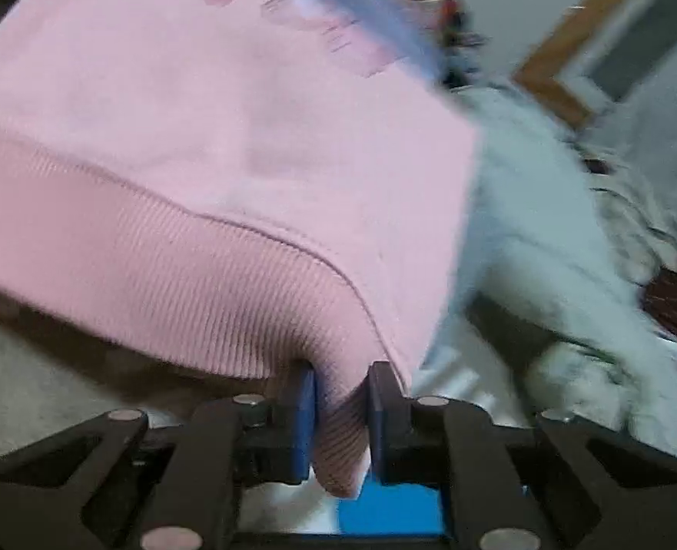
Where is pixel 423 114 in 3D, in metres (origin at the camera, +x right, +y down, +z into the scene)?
(0.036, -0.068, 0.236)

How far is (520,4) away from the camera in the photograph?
1.513m

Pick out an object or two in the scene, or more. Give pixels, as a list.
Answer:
- folded pink sweatshirt (217,147)

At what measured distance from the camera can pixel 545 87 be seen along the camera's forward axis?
59.97 inches

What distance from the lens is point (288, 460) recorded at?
102mm

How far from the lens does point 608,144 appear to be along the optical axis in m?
1.390

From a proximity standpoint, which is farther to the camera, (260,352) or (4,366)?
(4,366)

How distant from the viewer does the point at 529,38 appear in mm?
1516

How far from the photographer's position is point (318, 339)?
14.1cm

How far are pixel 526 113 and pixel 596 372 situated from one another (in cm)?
30.2

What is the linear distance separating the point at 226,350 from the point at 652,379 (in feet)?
1.898

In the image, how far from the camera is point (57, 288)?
161 mm

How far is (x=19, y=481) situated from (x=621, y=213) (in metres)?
1.309

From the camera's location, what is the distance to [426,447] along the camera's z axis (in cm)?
10.1

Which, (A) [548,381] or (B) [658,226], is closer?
(A) [548,381]

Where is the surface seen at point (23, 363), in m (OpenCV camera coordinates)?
(-0.111, 0.033, 0.178)

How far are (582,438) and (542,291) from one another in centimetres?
42.6

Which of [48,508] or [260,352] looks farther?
[260,352]
